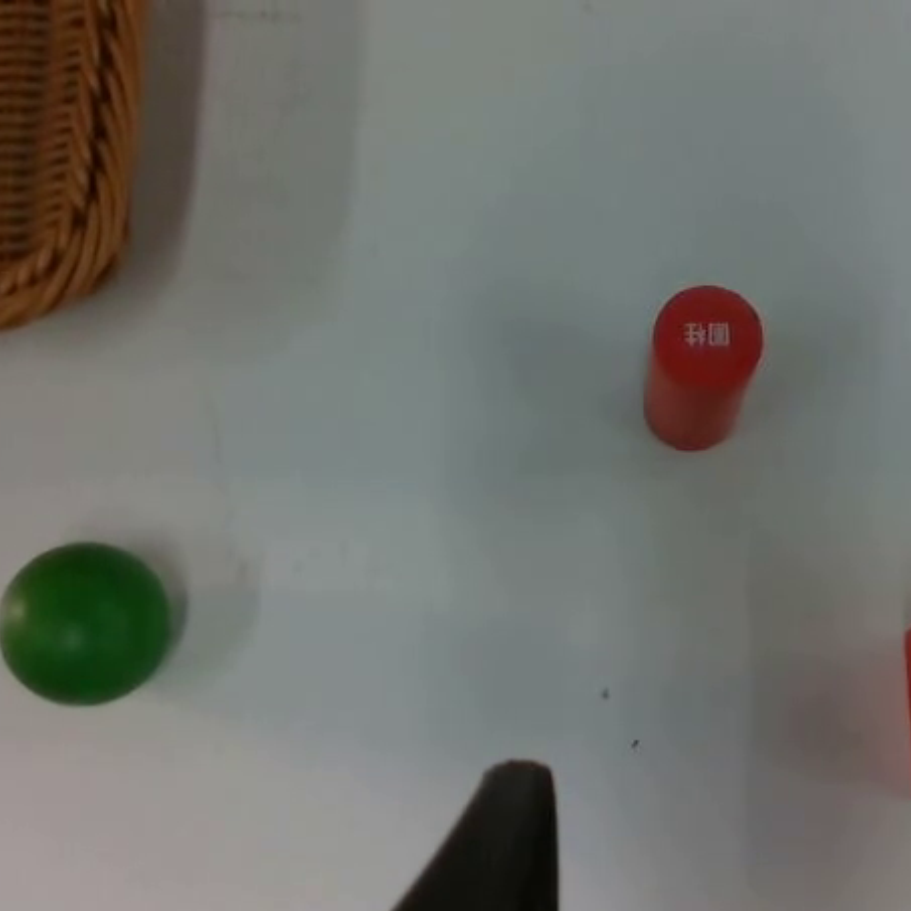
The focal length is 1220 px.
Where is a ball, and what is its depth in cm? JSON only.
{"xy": [85, 622], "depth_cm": 32.3}
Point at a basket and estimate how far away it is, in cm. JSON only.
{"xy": [55, 65], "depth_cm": 39.4}
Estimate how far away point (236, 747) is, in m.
0.35
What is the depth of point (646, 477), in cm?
37.2
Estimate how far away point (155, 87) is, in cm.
40.5
